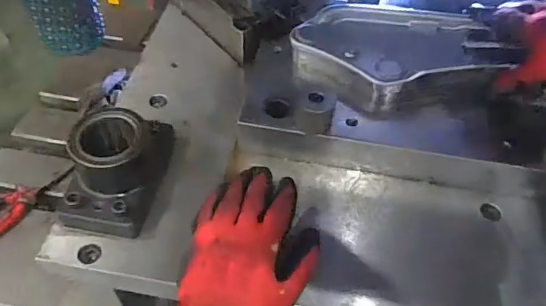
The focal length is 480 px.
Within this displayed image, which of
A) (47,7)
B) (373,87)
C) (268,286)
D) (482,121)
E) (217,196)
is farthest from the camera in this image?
(482,121)

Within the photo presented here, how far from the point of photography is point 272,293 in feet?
1.293

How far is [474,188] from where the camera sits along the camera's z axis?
1.634 ft

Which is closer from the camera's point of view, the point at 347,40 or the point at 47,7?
the point at 47,7

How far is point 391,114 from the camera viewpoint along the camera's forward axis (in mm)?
548

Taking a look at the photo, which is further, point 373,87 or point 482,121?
point 482,121

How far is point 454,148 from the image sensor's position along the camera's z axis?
0.589 metres

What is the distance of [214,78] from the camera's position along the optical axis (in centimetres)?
60.4

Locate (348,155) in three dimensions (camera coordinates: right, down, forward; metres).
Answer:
(0.082, 0.003, 0.519)

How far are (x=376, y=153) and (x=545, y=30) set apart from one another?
20.0 centimetres

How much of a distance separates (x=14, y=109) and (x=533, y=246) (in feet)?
7.539

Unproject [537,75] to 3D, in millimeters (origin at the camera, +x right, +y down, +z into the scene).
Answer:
(260, -76, 470)

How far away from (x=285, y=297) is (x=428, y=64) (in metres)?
0.296

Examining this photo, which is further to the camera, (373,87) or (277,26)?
(277,26)

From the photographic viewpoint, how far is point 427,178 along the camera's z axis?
1.662 ft

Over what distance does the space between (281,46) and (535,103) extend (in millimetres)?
285

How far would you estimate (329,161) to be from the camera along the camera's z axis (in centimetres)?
52.1

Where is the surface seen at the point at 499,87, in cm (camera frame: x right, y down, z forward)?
(24.2, -7.0, 51.0)

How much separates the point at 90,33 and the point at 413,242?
0.373 meters

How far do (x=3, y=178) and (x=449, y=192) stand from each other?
0.692 metres

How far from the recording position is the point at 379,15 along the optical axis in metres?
0.558

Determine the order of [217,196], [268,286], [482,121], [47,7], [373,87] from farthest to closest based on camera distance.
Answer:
1. [482,121]
2. [373,87]
3. [217,196]
4. [268,286]
5. [47,7]

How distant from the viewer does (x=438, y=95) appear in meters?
0.537
